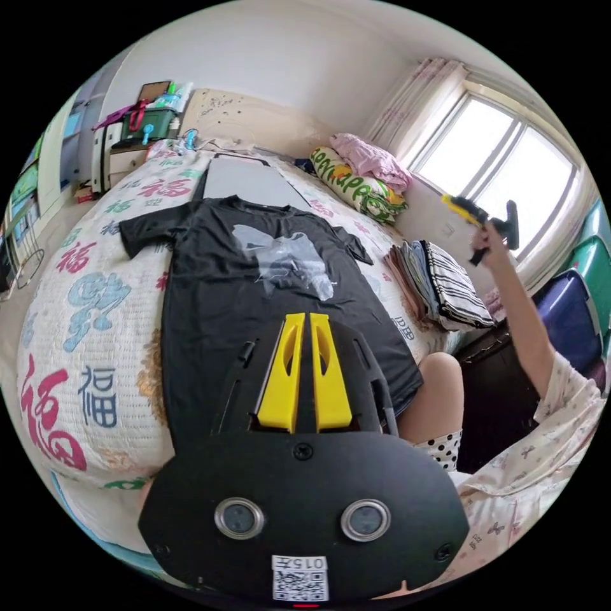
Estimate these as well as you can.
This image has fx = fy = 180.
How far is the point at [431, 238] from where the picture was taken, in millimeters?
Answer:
roughly 1378 mm
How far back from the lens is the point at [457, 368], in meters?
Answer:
roughly 0.452 m
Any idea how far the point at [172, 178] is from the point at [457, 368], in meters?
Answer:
roughly 1.448 m
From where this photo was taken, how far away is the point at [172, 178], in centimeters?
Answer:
roughly 57.9 cm
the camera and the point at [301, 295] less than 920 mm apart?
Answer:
yes
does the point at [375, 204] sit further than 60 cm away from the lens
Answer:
yes
